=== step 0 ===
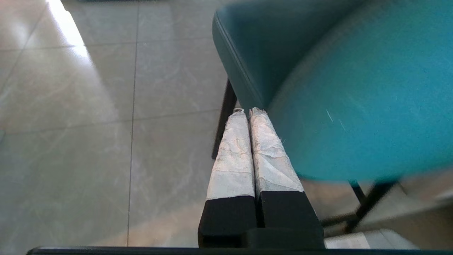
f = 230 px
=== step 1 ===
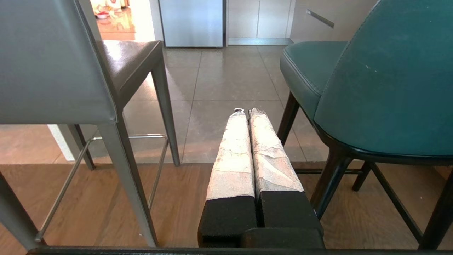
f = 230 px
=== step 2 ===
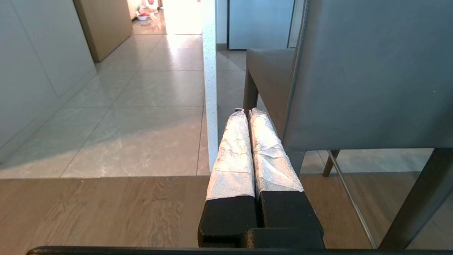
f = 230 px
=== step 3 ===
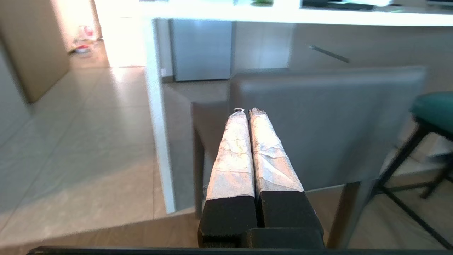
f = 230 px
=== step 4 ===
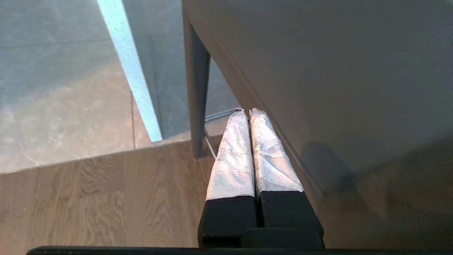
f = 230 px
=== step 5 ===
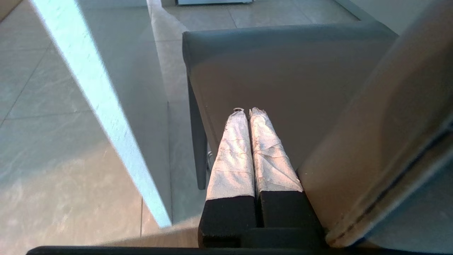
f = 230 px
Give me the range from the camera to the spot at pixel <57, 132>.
1.010 meters
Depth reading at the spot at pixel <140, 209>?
0.797 meters
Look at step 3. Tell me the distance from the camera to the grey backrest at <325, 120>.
0.414 meters
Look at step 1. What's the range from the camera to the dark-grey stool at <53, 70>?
0.374 meters
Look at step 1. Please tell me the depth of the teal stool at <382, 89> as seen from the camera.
0.304 meters
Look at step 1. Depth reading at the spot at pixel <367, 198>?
0.962 meters
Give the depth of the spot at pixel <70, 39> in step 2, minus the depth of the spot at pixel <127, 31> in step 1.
-1.411 meters
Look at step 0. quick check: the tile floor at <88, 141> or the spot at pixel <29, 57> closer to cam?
The tile floor at <88, 141>
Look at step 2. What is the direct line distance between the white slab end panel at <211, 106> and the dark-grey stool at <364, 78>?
0.606 meters
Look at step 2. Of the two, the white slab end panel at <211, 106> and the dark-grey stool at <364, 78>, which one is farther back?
The white slab end panel
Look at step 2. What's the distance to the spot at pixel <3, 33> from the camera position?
1.089 meters
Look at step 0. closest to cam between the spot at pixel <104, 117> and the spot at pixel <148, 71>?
The spot at pixel <104, 117>
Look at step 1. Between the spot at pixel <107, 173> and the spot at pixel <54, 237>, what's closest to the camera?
The spot at pixel <54, 237>
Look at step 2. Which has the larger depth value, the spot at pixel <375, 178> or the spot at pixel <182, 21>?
The spot at pixel <182, 21>
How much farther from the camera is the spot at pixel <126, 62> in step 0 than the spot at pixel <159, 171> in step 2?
0.194 meters
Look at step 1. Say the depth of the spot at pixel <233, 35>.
2.508 meters
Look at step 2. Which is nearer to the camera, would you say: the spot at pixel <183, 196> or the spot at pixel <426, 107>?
The spot at pixel <426, 107>
